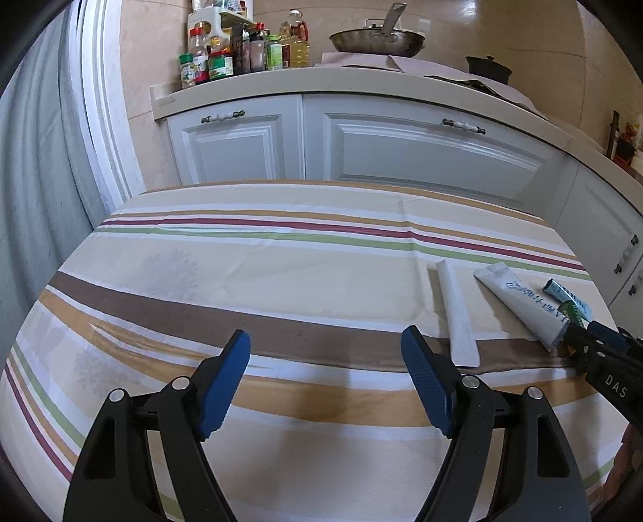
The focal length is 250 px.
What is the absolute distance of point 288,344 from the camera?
151 millimetres

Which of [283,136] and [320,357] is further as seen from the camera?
[283,136]

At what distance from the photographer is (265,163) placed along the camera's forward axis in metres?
0.581

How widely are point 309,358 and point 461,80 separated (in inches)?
26.82

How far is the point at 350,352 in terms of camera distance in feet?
0.484

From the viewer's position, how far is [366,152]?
0.555 meters

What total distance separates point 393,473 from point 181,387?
0.109 meters

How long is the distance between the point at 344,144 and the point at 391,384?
0.560 meters

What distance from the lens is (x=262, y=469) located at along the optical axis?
3.67 inches

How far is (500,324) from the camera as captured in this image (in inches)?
6.17

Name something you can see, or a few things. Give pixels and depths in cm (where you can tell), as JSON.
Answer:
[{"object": "white wrapper", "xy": [458, 313], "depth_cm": 16.0}, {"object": "wok", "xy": [378, 40]}]

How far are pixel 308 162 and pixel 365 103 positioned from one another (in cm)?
21.3

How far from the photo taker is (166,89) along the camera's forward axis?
0.444 metres

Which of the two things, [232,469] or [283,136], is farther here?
[283,136]

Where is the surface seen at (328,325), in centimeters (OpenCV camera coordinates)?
(0.2, 3.8, 16.2)

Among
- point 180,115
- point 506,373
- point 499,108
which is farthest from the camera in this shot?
point 180,115

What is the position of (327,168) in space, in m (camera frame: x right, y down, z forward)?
(0.007, -0.262, 0.599)

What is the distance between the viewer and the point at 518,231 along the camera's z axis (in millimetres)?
258
